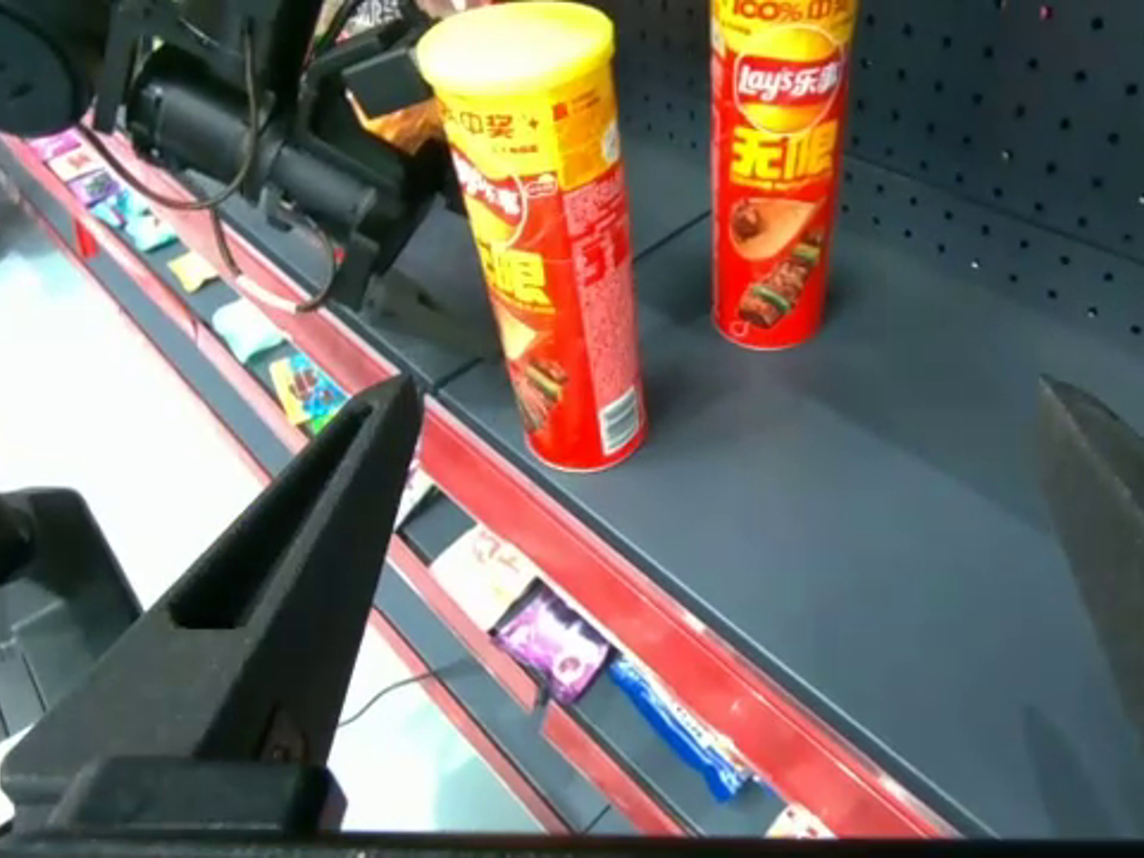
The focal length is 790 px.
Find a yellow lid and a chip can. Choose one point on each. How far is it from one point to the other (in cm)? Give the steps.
Yellow lid: at (506, 48), depth: about 26.6 cm
Chip can: at (778, 36), depth: about 32.9 cm
Difference in the image plane: about 10.9 cm
Depth difference = 32.9 - 26.6 = 6.3 cm
Straight-line distance = sqrt(difference in the image plane^2 + depth difference^2) = sqrt(10.9^2 + 6.3^2) = 12.6 cm
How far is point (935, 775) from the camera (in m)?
0.29
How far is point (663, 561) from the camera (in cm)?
36.8
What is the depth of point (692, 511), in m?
0.39
